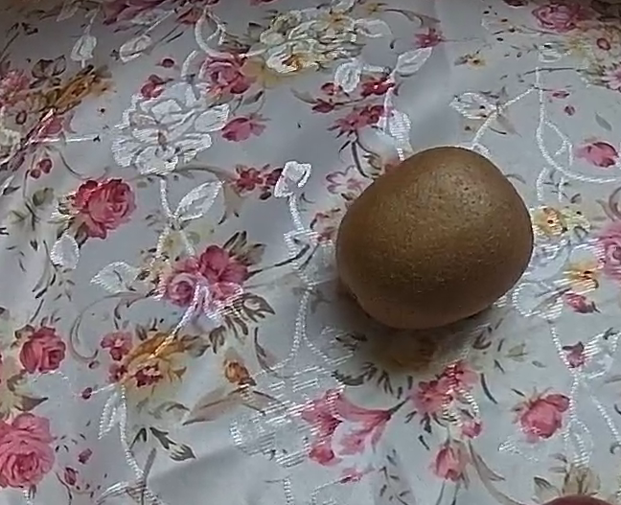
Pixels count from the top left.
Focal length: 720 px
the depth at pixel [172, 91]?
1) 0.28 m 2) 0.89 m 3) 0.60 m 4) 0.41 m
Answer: 1
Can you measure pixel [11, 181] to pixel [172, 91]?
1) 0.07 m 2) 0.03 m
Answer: 1
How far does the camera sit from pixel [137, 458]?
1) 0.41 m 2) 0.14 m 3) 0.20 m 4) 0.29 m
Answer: 3
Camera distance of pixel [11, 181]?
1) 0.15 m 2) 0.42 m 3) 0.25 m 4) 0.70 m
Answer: 3
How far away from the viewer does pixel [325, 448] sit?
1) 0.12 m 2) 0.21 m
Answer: 2
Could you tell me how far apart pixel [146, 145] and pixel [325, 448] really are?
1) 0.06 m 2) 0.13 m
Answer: 2
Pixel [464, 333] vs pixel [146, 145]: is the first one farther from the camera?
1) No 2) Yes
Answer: 1
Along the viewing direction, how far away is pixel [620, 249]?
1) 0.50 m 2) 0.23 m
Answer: 2
